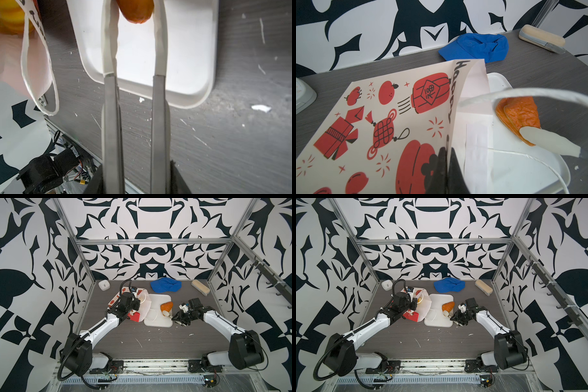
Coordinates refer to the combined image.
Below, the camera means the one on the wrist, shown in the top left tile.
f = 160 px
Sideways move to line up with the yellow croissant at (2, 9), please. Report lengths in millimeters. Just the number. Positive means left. +248
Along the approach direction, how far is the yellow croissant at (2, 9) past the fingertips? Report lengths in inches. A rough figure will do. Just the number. 11
